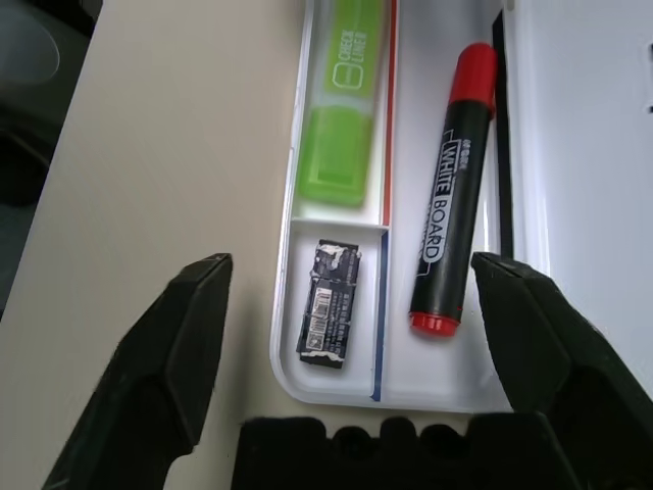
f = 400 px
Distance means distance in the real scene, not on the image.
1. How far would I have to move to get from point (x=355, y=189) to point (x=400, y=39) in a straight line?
roughly 0.080 m
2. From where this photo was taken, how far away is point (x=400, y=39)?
roughly 0.180 m
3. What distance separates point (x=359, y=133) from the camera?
roughly 0.155 m
